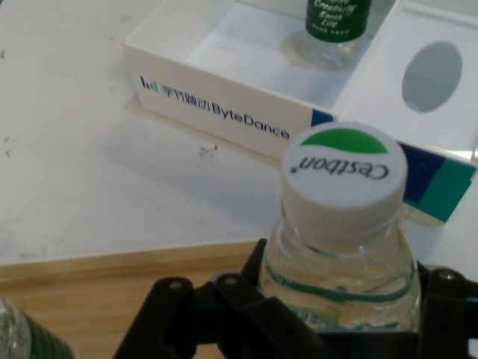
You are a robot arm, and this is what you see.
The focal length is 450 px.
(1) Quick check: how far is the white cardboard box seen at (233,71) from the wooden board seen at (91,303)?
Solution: ~27.1 cm.
